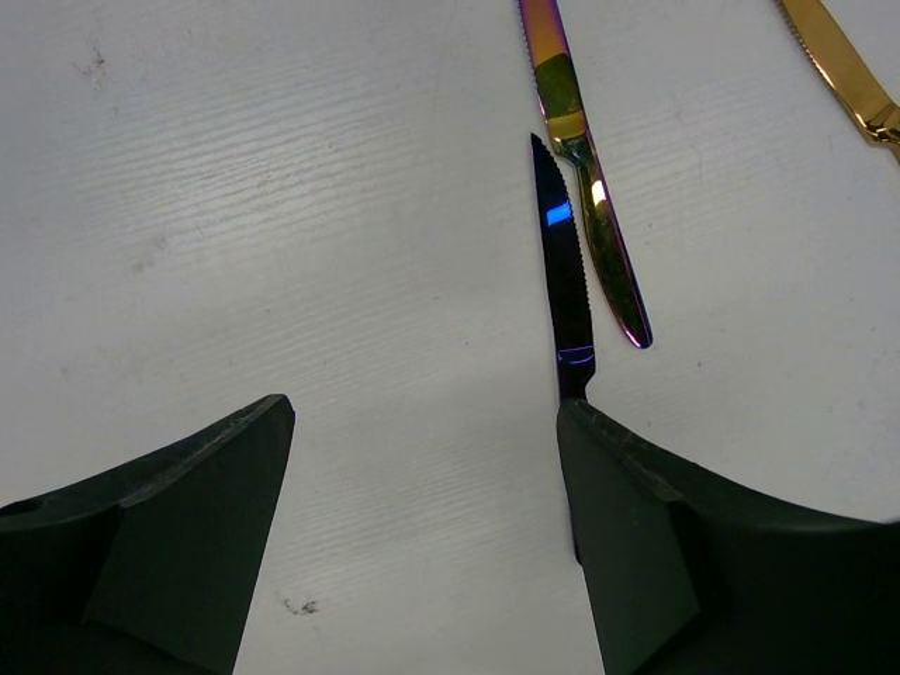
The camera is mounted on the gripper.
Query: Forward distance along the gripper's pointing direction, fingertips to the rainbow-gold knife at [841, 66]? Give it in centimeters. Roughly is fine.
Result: 19
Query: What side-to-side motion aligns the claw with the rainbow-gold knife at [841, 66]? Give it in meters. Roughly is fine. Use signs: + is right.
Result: 0.19
